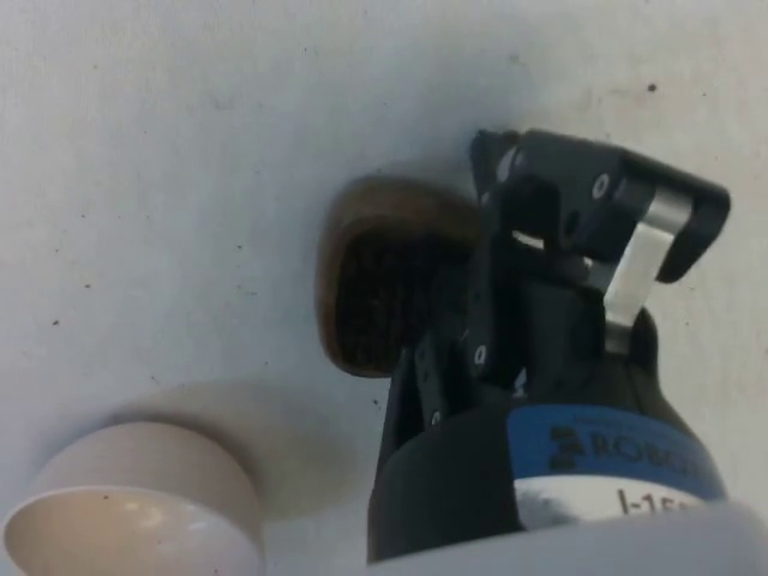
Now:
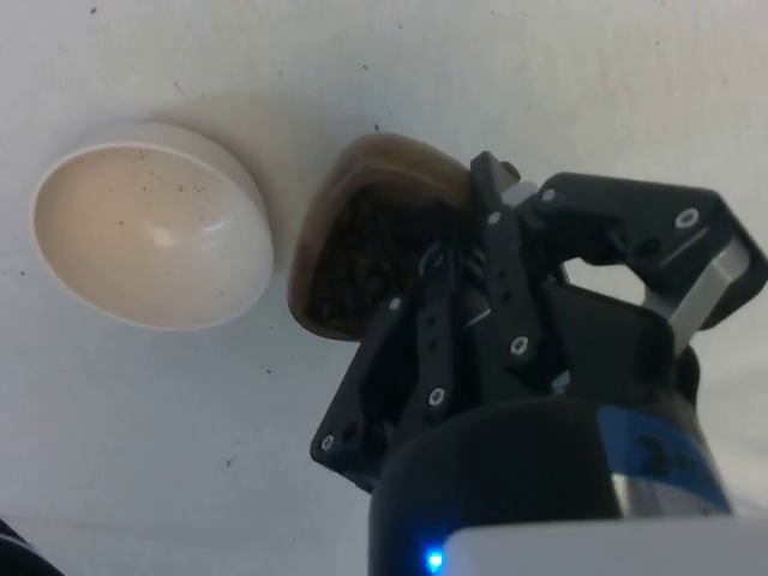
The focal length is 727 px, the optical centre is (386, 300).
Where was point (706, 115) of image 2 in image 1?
[748, 386]
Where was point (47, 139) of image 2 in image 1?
[18, 428]
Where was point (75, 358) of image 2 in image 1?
out of view
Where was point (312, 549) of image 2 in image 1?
out of view
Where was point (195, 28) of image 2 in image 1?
[167, 333]
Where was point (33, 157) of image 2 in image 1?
[5, 442]
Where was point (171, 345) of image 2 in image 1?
out of view
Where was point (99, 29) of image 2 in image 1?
[62, 338]
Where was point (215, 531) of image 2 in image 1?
out of view
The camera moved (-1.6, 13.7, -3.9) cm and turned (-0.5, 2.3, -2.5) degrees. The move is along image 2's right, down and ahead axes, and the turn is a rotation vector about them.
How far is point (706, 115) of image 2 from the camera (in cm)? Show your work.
Match in image 1: (748, 386)
Lens distortion: small
With the camera's turn undone = (748, 386) rotated by (0.5, -2.3, 2.5) degrees = (708, 393)
Parallax in y = 393 - 115 = 278 px
Pixels from centre = 393 - 300 = 93 px
Depth = (focal length * move down - pixels from centre * move ahead) / parallax = (727 * 13.7 - 93 * (-3.9)) / 278 = (9959.9 - (-362.7)) / 278 = 10322.6 / 278 = 37.1 cm
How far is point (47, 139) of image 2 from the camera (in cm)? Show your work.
Match in image 1: (18, 428)
Lens distortion: small
With the camera's turn undone = (18, 428) rotated by (0.5, -2.3, 2.5) degrees = (-24, 407)
Parallax in y = 407 - 139 = 268 px
Pixels from centre = 407 - 300 = 107 px
Depth = (focal length * move down - pixels from centre * move ahead) / parallax = (727 * 13.7 - 107 * (-3.9)) / 268 = (9959.9 - (-417.3)) / 268 = 10377.2 / 268 = 38.7 cm
